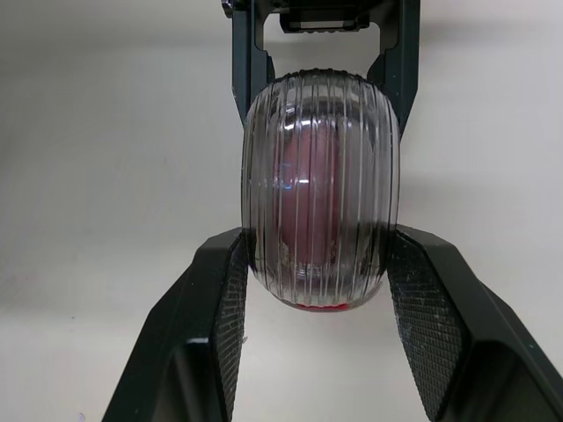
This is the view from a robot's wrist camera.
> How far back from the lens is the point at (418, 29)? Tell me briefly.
Estimated at 12.0 centimetres.
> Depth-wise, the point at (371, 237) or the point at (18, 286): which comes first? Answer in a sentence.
The nearer one is the point at (371, 237).
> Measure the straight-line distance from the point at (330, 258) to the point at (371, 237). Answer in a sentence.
My estimate is 1.2 centimetres.
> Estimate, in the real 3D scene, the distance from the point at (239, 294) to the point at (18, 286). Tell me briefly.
Roughly 19.0 centimetres in a straight line.
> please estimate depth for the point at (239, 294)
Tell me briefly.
8.6 centimetres, roughly.
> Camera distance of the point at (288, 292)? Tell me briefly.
Close to 9.4 centimetres.
